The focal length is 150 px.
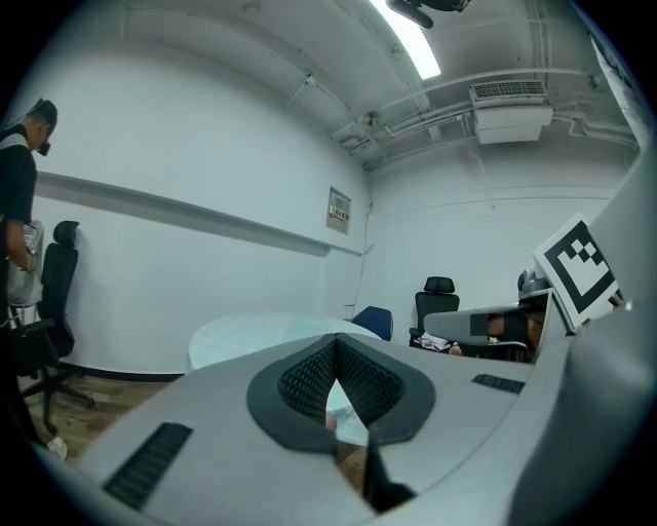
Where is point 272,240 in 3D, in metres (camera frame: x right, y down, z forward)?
(-0.559, -0.188, 1.466)

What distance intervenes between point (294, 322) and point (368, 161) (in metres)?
2.618

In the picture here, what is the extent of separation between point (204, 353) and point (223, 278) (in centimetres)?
85.2

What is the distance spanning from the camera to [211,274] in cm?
107.7

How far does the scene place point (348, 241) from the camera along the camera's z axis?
208.0cm

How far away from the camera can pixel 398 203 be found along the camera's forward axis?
2107mm

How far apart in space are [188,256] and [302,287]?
1145mm

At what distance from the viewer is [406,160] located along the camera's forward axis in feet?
6.781

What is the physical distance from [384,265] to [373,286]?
0.342 metres

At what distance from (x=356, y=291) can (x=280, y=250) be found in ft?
4.352

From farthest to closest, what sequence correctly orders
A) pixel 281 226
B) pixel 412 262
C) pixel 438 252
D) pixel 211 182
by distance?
pixel 412 262, pixel 438 252, pixel 281 226, pixel 211 182

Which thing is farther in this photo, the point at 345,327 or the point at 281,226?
the point at 281,226

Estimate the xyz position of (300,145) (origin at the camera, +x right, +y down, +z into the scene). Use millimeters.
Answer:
(-324, -1272, 1477)

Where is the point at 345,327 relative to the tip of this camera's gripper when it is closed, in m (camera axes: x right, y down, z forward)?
(0.098, 0.394, 0.871)

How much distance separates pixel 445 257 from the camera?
64.01 inches

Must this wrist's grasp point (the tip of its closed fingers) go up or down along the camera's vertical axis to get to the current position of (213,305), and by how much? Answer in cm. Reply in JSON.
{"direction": "down", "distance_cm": 32.1}

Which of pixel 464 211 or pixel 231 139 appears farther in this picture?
pixel 464 211

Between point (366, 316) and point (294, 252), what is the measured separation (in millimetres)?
998

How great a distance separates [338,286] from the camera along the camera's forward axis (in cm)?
202.3

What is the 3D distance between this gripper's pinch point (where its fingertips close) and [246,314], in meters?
1.073

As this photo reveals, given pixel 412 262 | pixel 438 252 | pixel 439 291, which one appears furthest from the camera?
pixel 412 262

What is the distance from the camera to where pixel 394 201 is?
2.152m

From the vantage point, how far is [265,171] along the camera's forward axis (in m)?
1.225

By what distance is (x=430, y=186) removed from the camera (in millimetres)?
1807

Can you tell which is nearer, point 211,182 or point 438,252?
point 211,182

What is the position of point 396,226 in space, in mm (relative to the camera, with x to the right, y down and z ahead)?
(962, -480, 2093)

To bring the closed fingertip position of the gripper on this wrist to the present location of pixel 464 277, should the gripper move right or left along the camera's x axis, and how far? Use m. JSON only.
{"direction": "right", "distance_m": 1.542}
